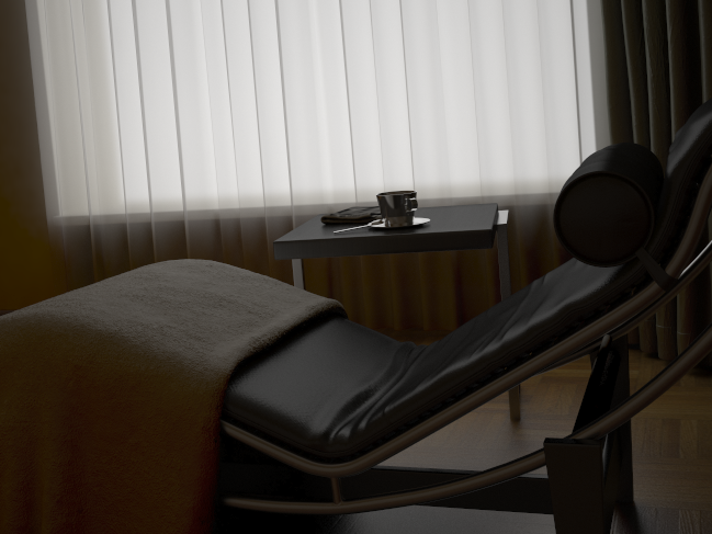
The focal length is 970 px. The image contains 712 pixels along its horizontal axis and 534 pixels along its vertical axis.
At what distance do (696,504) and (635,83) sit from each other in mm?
1315

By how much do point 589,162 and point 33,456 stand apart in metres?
1.00

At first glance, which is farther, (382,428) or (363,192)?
(363,192)

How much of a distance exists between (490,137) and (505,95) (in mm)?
142

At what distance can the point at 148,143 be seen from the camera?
351cm

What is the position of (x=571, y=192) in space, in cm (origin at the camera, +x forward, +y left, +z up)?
(130, -29, 10)

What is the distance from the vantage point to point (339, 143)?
331cm

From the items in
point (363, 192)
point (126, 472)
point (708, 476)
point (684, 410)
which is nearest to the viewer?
point (126, 472)

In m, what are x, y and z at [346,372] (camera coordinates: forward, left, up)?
(1.75, 0.02, -0.19)

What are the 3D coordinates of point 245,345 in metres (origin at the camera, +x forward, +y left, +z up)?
(1.65, 0.19, -0.13)

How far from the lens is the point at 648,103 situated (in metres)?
2.74

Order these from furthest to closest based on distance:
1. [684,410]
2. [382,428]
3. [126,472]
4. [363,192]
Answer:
[363,192] > [684,410] > [126,472] > [382,428]

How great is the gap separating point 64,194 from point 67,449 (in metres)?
2.26

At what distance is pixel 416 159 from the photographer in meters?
3.20

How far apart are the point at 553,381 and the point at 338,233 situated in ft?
2.84

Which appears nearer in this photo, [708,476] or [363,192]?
[708,476]

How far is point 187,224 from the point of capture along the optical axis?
3521 mm

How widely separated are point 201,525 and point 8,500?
35cm

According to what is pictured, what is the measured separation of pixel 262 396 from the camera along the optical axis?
1557mm

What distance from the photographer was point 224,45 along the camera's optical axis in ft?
11.1

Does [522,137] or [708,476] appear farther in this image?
[522,137]

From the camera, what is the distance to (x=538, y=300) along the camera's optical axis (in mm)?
1572

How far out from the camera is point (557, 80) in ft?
10.00
